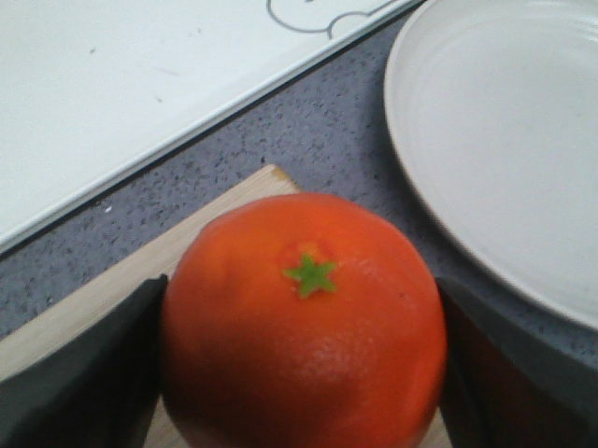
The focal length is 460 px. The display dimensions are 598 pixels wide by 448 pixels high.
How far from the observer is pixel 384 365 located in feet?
0.268

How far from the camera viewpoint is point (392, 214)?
19.9 centimetres

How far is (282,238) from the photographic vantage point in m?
0.094

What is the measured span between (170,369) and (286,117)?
6.02 inches

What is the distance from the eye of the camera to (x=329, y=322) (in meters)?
0.082

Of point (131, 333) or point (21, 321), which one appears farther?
point (21, 321)

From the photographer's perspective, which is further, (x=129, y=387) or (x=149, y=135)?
(x=149, y=135)

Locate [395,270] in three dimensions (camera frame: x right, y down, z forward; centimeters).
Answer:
(2.0, 1.4, 9.3)

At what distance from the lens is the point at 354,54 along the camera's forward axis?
0.246 m

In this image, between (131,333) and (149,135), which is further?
(149,135)

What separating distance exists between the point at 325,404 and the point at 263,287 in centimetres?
2.3

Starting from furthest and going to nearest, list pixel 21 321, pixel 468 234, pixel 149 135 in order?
pixel 149 135
pixel 468 234
pixel 21 321

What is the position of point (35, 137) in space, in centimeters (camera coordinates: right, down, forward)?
(-11.7, -2.9, 20.5)

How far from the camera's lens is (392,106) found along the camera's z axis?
0.192 metres

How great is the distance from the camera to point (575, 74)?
0.791 ft

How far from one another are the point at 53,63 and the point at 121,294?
0.137 meters

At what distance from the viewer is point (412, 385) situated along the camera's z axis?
0.085 meters

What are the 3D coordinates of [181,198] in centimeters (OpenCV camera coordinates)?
(-5.0, -0.2, 19.6)

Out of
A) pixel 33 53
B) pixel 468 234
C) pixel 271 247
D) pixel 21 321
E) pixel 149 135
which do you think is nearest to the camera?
pixel 271 247

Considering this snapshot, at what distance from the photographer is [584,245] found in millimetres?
193

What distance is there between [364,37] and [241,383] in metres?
0.217

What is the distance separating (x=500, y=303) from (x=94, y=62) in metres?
0.217

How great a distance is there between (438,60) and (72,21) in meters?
0.191
